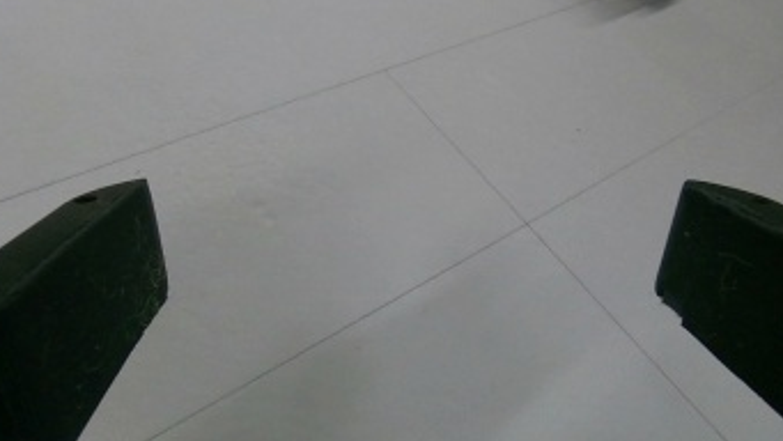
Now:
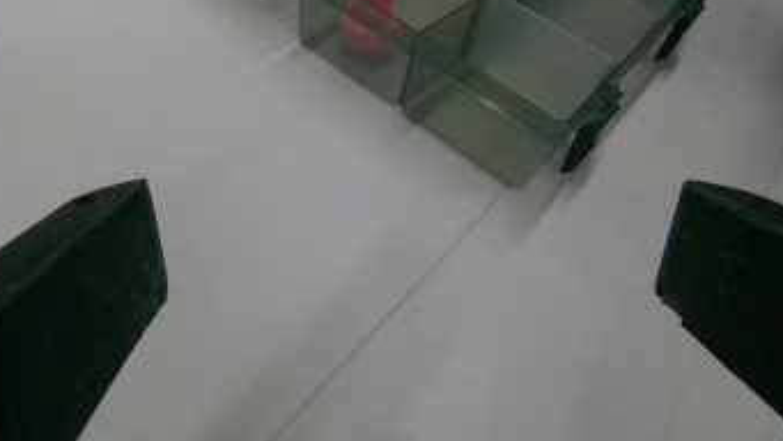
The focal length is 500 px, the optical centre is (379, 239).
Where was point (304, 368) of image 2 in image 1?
[429, 41]
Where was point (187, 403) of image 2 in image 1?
[355, 36]
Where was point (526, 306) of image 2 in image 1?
[592, 55]
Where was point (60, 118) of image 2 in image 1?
out of view
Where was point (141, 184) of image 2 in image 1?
on the gripper
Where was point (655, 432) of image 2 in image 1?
[669, 135]
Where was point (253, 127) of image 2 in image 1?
out of view
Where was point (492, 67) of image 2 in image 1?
out of view
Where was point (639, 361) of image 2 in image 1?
[670, 102]
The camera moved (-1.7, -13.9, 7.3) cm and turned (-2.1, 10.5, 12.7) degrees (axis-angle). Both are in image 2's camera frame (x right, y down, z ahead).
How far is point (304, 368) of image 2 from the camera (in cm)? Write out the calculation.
Match in image 1: (429, 41)
Lens distortion: small
With the camera's turn undone = (429, 41) rotated by (2.1, -10.5, -12.7) degrees = (290, 22)
Shift in y = 22 - 368 = -346 px
Pixels from centre = 22 - 239 = -217 px
Depth = (focal length * move down - pixels from centre * move ahead) / shift = (500 * (-13.9) - (-217) * 7.3) / (-346) = (-6950 - (-1584.1)) / (-346) = -5365.9 / (-346) = 15.5 cm
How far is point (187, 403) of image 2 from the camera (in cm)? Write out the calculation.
Match in image 1: (355, 36)
Lens distortion: small
With the camera's turn undone = (355, 36) rotated by (2.1, -10.5, -12.7) degrees = (212, 28)
Shift in y = 28 - 403 = -375 px
Pixels from centre = 28 - 239 = -211 px
Depth = (focal length * move down - pixels from centre * move ahead) / shift = (500 * (-13.9) - (-211) * 7.3) / (-375) = (-6950 - (-1540.3)) / (-375) = -5409.7 / (-375) = 14.4 cm
